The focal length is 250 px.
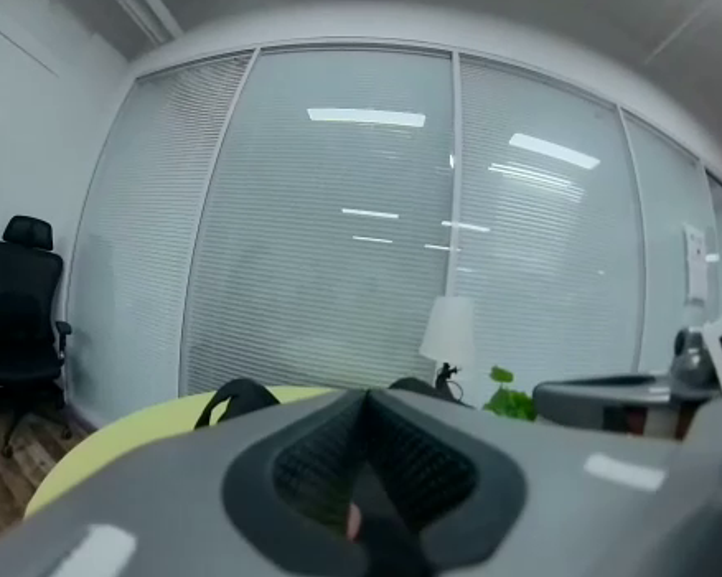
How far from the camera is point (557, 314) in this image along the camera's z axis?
35.62 inches

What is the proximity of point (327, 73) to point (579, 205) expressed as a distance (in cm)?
139.8

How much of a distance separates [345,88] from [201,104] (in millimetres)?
814

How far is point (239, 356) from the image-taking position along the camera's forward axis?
0.939 m

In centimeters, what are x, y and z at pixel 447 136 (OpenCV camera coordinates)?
(38.5, -66.4, 94.2)

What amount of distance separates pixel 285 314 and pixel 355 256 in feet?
1.145

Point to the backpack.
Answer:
(229, 399)

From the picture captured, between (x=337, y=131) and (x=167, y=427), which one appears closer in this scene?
(x=167, y=427)

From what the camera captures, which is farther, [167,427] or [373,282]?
[373,282]

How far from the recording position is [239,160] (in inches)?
38.56

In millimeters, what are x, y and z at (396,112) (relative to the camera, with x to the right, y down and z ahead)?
(164, -790, 959)

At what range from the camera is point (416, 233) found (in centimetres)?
93.1

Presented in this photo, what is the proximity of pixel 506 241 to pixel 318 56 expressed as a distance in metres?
1.332

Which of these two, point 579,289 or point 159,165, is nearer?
point 579,289

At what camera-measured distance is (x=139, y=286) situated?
38.67 inches

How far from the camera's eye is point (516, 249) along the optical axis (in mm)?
919

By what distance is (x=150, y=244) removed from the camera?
0.987 metres

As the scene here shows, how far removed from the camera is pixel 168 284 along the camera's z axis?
96.9cm
